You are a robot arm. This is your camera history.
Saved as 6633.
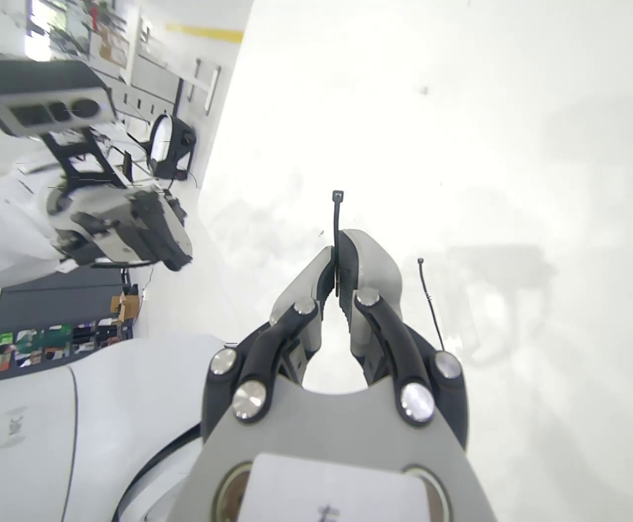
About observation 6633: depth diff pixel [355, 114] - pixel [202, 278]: -2.0m
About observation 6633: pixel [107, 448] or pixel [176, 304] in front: Pixel [107, 448]
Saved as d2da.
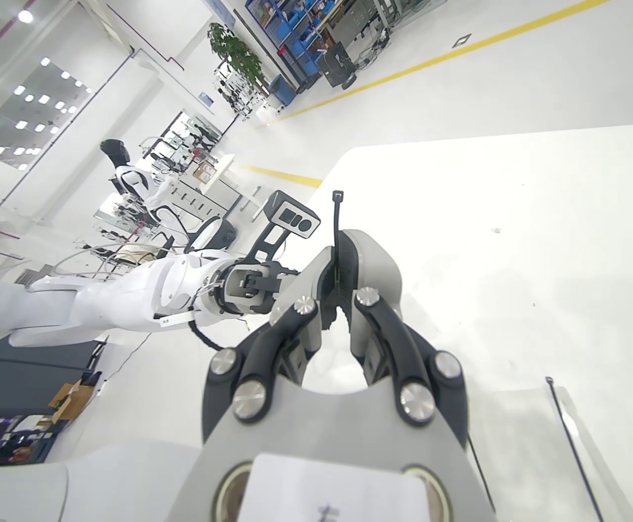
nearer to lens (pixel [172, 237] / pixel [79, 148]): Pixel [172, 237]
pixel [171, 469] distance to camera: 0.3m
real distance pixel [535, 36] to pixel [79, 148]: 7.5m
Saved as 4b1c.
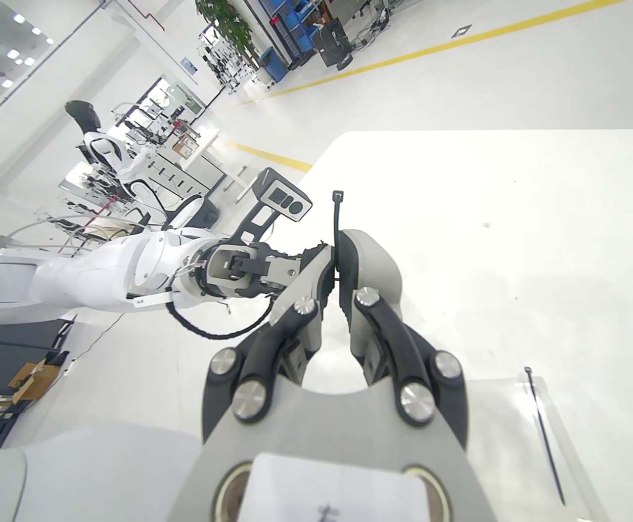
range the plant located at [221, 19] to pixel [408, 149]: 5.4m
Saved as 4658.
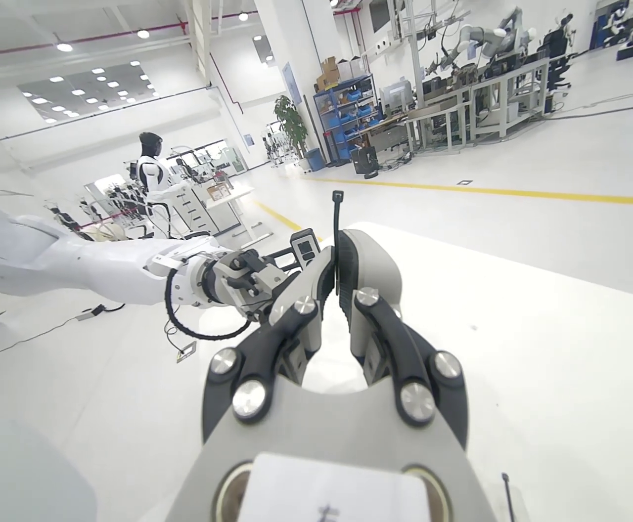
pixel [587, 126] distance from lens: 2.6m
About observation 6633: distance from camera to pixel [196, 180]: 2.4m
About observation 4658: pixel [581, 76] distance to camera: 4.0m
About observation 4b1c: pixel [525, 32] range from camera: 1.4m
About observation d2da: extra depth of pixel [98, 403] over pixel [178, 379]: 0.8m
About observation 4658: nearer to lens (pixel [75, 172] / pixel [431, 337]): Pixel [431, 337]
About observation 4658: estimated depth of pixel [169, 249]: 0.3m
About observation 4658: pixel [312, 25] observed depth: 3.9m
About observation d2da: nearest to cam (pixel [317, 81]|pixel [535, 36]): Pixel [535, 36]
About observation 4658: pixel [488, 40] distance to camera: 2.7m
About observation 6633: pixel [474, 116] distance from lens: 0.2m
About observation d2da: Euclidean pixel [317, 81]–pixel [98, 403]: 6.0m
